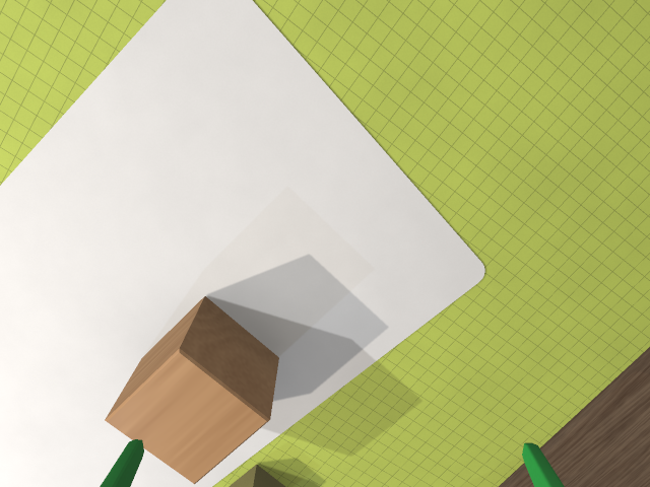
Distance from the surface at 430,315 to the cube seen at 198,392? 14.2 cm
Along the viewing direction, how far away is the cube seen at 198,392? 25.8 cm
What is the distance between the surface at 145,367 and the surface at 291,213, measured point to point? 11.8 cm
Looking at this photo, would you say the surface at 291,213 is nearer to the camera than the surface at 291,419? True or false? True
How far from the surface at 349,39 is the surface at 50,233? 19.9 cm
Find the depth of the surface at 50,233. 29.2 cm
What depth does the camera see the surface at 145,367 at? 28.3 cm
